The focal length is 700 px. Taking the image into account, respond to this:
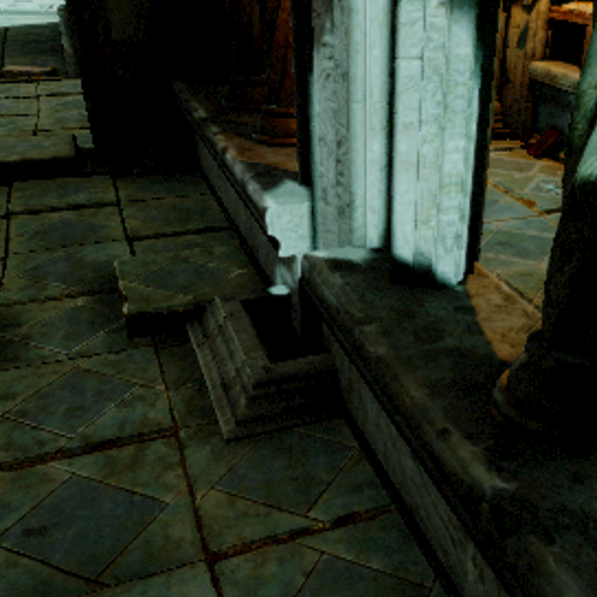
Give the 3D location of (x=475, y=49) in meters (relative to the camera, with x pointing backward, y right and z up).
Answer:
(-2.34, 0.59, 0.81)

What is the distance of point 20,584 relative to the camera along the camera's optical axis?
252cm

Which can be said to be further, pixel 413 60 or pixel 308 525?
pixel 308 525

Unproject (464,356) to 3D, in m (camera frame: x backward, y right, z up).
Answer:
(-2.21, 0.54, -0.19)

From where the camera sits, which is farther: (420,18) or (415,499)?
(415,499)

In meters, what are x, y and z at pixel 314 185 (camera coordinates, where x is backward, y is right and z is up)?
(-3.49, 0.10, 0.53)

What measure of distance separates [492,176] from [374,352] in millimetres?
4761

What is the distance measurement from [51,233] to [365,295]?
3504mm

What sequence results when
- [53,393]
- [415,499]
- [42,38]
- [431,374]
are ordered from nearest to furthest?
[431,374], [415,499], [53,393], [42,38]

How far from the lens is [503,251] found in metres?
4.99

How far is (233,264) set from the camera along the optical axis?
4.48m

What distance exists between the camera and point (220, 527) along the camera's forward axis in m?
2.63

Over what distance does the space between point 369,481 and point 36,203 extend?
4.18 m

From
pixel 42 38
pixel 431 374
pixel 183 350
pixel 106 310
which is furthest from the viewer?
pixel 42 38

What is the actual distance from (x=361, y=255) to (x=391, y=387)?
0.95 meters

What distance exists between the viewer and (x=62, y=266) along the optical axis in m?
4.87

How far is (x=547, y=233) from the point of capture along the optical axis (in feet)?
17.3

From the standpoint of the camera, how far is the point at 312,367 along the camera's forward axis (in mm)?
3261

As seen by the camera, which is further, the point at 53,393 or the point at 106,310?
the point at 106,310

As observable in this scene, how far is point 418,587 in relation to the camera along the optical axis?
2.32m

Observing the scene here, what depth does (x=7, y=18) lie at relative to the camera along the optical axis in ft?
60.1

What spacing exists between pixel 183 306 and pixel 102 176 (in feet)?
9.71

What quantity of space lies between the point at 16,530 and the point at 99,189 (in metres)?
3.94
